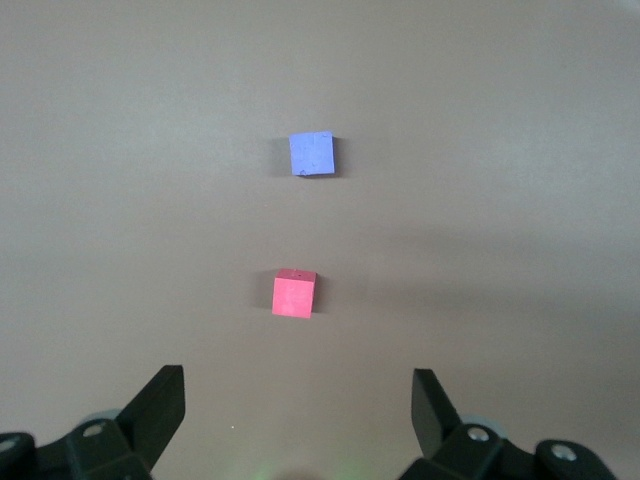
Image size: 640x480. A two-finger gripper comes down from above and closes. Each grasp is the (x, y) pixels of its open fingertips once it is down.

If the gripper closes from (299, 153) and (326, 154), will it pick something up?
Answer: No

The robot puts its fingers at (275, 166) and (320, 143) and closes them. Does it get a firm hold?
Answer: No

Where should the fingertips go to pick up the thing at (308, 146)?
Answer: [[286, 157], [340, 152]]

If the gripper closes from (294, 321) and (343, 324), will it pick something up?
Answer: No

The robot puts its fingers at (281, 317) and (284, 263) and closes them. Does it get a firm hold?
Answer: Yes

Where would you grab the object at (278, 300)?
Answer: [[269, 289], [319, 295]]

